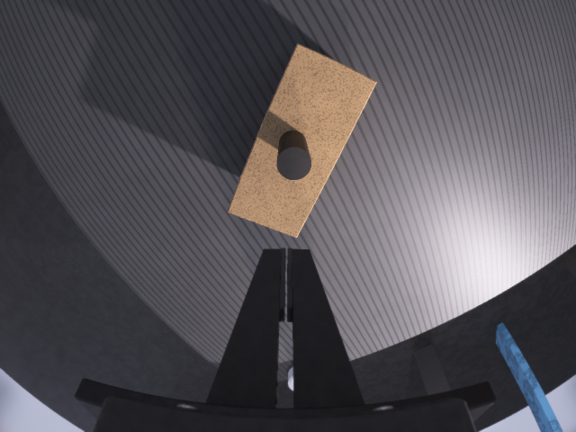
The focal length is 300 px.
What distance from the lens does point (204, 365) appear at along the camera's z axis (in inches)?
60.82

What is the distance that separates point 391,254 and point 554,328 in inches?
99.20

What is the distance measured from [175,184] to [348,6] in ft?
0.76

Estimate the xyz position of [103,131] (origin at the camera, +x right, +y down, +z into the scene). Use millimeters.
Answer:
(-186, -85, 248)

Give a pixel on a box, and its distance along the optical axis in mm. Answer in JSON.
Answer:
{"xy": [326, 125], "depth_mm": 182}

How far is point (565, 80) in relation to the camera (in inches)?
8.25

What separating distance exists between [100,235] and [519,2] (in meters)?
0.54

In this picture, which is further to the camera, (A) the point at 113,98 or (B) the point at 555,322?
(B) the point at 555,322

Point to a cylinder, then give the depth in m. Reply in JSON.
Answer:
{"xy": [293, 156], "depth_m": 0.148}

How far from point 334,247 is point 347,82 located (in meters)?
0.18

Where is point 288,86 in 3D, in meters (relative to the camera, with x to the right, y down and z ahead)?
(0.000, -0.080, 0.171)

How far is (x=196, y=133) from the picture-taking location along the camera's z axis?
254mm

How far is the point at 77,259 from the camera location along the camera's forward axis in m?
1.19

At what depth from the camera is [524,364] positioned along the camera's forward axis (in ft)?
3.73

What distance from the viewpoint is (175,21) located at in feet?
0.67

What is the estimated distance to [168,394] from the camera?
5.812ft

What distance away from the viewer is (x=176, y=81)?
0.755 ft

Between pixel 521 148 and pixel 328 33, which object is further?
pixel 521 148
